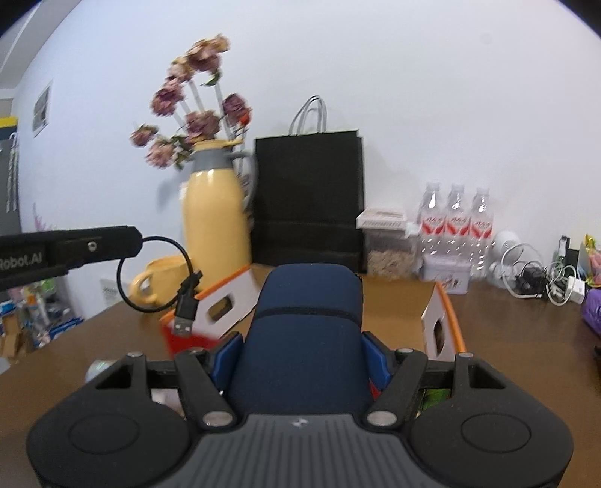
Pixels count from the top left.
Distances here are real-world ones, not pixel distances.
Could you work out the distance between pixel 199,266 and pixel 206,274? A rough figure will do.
22mm
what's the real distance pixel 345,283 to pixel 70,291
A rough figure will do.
1943mm
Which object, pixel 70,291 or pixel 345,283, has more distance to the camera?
Pixel 70,291
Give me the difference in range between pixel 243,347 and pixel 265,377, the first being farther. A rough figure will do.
21mm
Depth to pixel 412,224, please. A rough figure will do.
532mm
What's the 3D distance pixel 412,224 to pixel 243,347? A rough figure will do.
499mm
